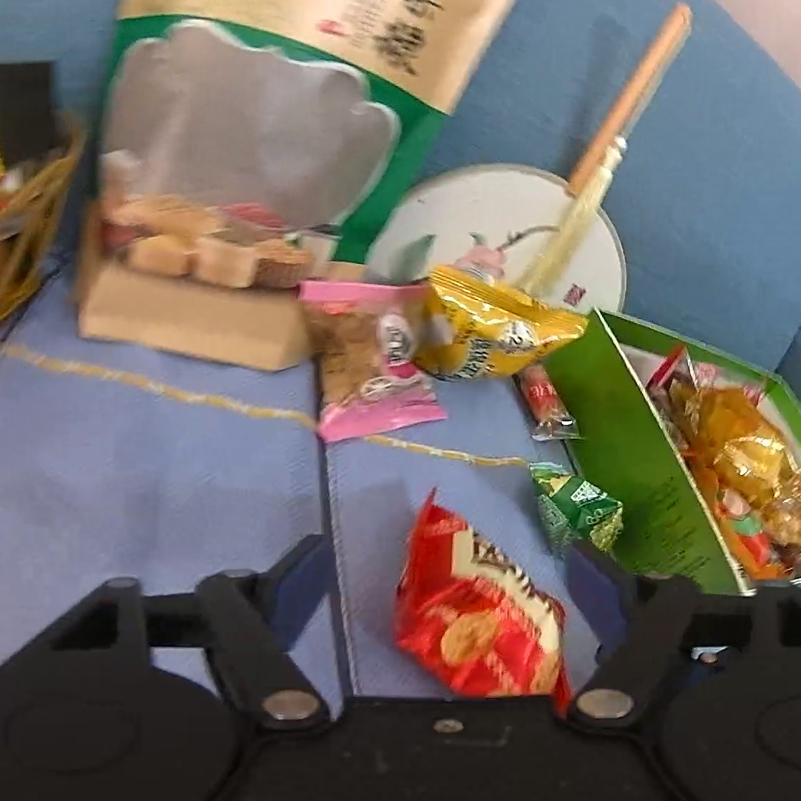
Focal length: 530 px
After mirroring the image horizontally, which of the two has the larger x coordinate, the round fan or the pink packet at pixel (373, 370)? the pink packet
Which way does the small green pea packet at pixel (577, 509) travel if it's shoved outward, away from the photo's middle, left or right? right
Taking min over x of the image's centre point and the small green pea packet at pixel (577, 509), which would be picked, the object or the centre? the centre
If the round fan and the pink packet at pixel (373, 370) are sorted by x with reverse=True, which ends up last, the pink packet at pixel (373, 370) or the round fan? the pink packet
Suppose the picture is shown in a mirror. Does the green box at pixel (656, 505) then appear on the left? yes
